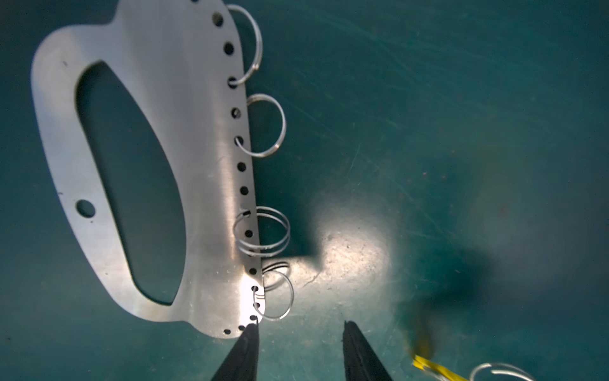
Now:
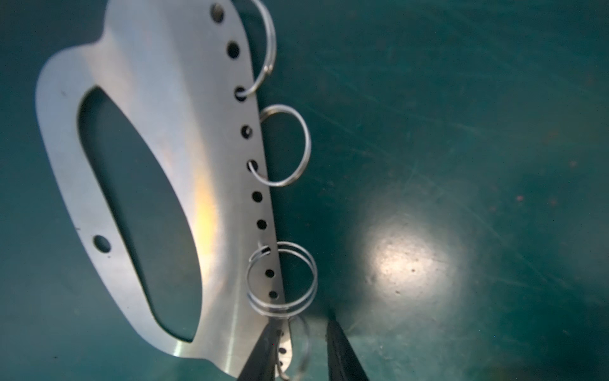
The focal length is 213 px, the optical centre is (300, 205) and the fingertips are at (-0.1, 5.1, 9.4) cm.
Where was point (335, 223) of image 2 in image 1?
[302, 191]
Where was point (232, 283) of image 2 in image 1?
[214, 243]
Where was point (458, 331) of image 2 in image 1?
[390, 275]
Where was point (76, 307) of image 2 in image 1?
[44, 279]
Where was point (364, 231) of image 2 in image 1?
[323, 197]
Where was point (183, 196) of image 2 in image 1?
[175, 163]
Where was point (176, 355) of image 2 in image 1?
[154, 320]
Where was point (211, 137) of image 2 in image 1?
[204, 115]
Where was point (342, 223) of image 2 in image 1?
[307, 190]
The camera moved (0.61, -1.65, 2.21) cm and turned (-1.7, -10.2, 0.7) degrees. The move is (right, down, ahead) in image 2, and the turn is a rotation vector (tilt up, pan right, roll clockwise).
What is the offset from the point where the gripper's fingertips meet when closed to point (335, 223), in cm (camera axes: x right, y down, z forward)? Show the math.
Match in image 1: (302, 191)
Lens distortion: small
With the camera's turn undone = (302, 191) rotated by (1.7, 10.2, -0.7) degrees = (340, 184)
Shift in y = 184 − 223 = -39 px
Pixels from centre = 184 − 205 = -21 px
Depth = (focal length × move down − pixels from centre × move ahead) ÷ shift = (213 × (-1.65) − (-21) × 2.21) ÷ (-39) = (-351.45 − (-46.41)) ÷ (-39) = -305.04 ÷ (-39) = 7.8 cm
Right of the camera = (x − centre x) × depth ÷ focal length = (335 − 300) × 7.8 ÷ 213 = 1.3 cm
Down from the camera = (y − centre y) × depth ÷ focal length = (223 − 205) × 7.8 ÷ 213 = 0.7 cm
Offset = (right, down, depth) − fingertips = (1.3, 0.7, 7.8) − (-0.1, 5.1, 9.4) = (1.4, -4.4, -1.6) cm
Would closing now pinch that exact spot? no
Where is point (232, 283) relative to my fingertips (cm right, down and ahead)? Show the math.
Match in image 1: (214, 243)
Lens distortion: small
With the camera's turn undone = (214, 243) rotated by (1.7, 10.2, -0.7) degrees = (256, 235)
Shift in y = 235 − 283 = -48 px
Pixels from centre = 235 − 205 = 30 px
Depth = (focal length × move down − pixels from centre × move ahead) ÷ shift = (213 × (-1.65) − 30 × 2.21) ÷ (-48) = (-351.45 − 66.3) ÷ (-48) = -417.75 ÷ (-48) = 8.7 cm
Right of the camera ≈ -2.8 cm
Down from the camera ≈ 2.9 cm
Offset = (right, down, depth) − fingertips = (-2.8, 2.9, 8.7) − (-0.1, 5.1, 9.4) = (-2.7, -2.2, -0.7) cm
Would closing now pinch that exact spot? no
